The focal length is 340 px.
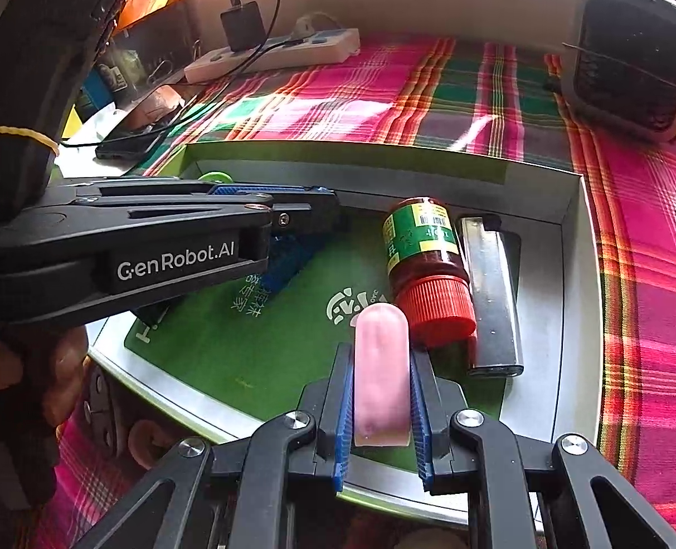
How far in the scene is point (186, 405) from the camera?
0.139m

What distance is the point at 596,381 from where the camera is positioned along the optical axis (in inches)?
3.16

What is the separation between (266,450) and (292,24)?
0.568 metres

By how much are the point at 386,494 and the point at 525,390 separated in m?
0.066

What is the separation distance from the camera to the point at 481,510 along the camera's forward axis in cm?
5.0

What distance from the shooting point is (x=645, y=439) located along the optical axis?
85 mm

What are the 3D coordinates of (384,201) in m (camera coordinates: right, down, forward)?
(0.025, -0.039, 0.182)

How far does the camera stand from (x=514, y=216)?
16.0 cm

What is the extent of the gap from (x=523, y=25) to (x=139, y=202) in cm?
46.3

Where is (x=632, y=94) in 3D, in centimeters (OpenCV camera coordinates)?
(22.4, -14.2, 16.4)

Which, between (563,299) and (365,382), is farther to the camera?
(563,299)

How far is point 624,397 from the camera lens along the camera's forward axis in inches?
3.90

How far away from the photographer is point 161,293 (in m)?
0.074

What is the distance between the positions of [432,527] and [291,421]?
0.061 meters

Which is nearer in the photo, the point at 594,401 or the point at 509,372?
the point at 594,401

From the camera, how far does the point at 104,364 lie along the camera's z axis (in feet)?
0.388

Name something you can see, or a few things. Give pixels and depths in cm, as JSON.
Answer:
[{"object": "red-capped jar", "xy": [427, 261], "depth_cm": 12.1}, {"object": "dark phone", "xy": [137, 139], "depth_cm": 29.6}, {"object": "silver lighter", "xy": [491, 295], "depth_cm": 12.9}]

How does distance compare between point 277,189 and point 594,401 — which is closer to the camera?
point 594,401
